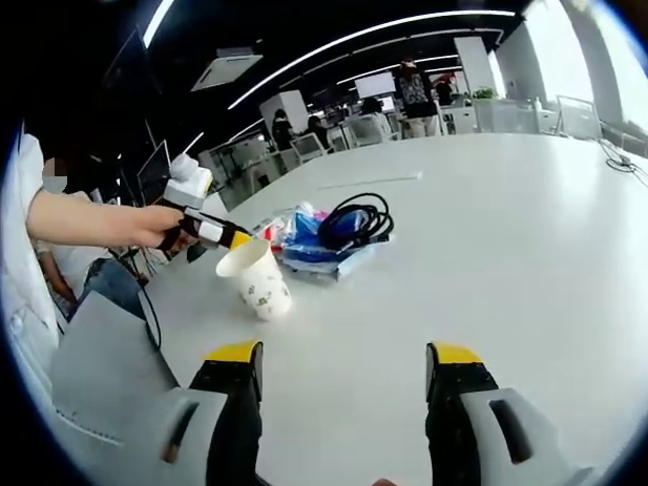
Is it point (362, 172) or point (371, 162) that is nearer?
point (362, 172)

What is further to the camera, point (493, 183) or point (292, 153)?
point (292, 153)

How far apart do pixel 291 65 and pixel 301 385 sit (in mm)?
5000

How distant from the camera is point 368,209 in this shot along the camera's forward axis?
0.299 meters

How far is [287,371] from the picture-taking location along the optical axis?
0.182 m

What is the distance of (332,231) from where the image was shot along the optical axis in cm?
31.2

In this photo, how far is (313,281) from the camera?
0.284 meters

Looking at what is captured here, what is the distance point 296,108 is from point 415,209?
18.751ft

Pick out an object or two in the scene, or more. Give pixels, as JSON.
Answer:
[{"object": "large white meeting table", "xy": [531, 222]}]

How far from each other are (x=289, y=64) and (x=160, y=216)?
15.664 ft

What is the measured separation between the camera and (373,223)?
28.4 cm

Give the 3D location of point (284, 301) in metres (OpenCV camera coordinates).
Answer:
(-0.047, 0.068, 0.248)

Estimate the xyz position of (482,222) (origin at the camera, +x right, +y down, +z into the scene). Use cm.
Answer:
(22.2, -3.1, 25.3)

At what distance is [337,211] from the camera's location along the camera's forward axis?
0.336 metres

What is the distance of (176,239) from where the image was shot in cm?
29.7

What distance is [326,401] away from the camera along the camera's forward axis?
0.144 meters

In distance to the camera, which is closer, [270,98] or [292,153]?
[292,153]

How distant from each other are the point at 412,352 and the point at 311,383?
0.090 metres
